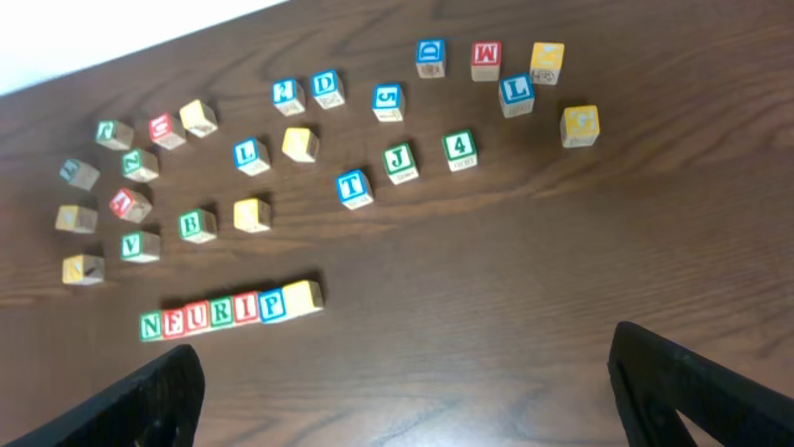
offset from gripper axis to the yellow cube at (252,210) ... Left: 6 inches, down: 4 inches.
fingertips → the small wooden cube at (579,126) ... 15 inches.
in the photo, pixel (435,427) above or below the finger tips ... Below.
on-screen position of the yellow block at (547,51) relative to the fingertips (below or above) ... Above.
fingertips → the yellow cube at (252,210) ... 16 inches.
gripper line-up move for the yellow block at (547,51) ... Right: 6 inches, up: 2 inches.
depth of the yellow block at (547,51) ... 16 inches.
